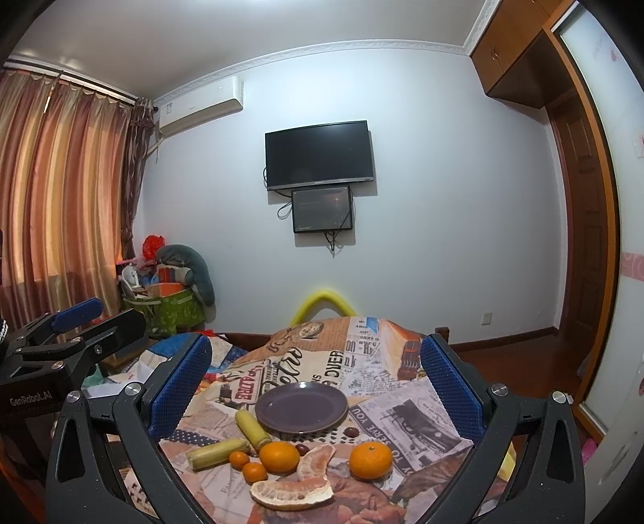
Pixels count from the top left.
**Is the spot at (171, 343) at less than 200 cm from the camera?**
yes

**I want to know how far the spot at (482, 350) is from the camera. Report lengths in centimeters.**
It's about 159.6 cm away.

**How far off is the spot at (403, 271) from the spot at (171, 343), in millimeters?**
Just about 1494 mm.

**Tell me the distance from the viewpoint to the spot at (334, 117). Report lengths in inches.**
Depth: 61.9 in.

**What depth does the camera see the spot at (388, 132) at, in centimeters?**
The spot at (388, 132) sits about 152.5 cm away.

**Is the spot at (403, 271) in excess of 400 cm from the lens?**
no

